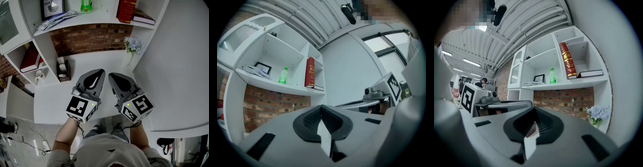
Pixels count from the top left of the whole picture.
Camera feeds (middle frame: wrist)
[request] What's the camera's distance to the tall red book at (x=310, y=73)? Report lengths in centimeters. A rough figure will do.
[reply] 36 cm
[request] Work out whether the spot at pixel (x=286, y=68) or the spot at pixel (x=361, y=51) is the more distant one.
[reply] the spot at pixel (x=361, y=51)
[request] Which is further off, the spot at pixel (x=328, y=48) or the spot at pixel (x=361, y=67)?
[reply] the spot at pixel (x=328, y=48)
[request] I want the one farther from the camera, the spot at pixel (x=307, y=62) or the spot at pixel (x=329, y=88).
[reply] the spot at pixel (x=329, y=88)
